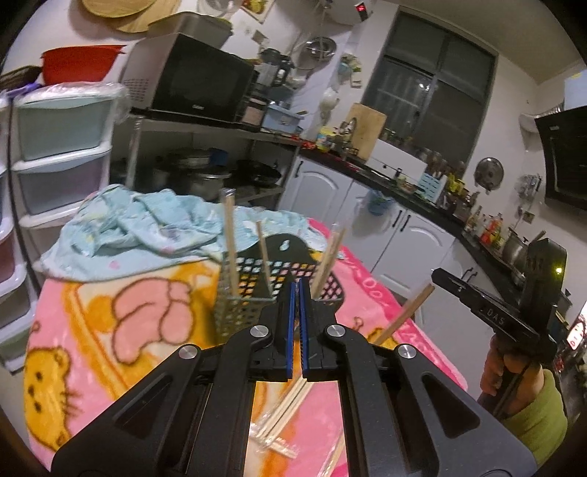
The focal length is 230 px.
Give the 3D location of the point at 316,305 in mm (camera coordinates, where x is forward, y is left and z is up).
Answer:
(95, -10, -31)

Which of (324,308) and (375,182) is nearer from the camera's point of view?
(324,308)

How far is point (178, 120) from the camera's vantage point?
0.608m

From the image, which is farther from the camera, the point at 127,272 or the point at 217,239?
the point at 217,239

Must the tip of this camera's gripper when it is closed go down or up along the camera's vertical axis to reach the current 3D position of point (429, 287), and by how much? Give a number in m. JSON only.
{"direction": "down", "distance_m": 0.025}

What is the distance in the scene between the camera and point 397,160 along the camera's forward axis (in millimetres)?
1753

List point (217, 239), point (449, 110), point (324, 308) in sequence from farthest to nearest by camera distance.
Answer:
point (449, 110) → point (217, 239) → point (324, 308)

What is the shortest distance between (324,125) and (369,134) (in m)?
0.427

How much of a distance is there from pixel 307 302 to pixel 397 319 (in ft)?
0.664

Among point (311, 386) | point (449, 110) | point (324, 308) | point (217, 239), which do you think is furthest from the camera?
point (449, 110)

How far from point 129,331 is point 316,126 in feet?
6.374

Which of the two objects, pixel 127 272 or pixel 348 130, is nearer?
pixel 127 272

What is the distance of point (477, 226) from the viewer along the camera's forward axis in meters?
1.437

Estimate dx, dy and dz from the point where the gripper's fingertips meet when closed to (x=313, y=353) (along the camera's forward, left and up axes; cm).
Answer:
(-6.1, -0.7, -0.6)

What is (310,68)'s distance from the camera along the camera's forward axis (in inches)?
57.30

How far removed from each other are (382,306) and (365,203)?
40.50 inches

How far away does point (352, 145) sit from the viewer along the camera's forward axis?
182.7 cm

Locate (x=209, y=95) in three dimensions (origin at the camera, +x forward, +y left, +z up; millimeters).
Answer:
(643, 290, 481)

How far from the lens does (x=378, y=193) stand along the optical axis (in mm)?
1343

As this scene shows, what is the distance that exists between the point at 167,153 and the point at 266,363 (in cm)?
110.8

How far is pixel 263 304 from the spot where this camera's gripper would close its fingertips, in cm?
15.6

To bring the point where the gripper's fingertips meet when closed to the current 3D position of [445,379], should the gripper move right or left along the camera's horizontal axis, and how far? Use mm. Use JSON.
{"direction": "right", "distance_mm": 47}

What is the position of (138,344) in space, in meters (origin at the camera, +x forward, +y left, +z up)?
(0.231, 0.213, -0.152)

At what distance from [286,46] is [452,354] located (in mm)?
2111

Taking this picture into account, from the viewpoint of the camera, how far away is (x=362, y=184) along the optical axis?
141.5cm

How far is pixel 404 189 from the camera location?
1.588 m

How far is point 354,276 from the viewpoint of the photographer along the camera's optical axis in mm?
600
